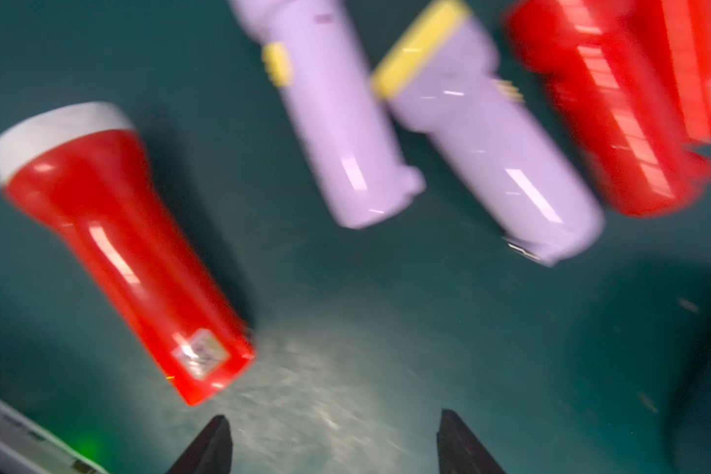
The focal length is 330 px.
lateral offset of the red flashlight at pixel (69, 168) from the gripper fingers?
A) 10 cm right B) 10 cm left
B)
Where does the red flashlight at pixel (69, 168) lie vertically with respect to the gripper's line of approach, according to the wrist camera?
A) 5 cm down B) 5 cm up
B)
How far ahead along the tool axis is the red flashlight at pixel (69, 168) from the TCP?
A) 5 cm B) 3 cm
A)
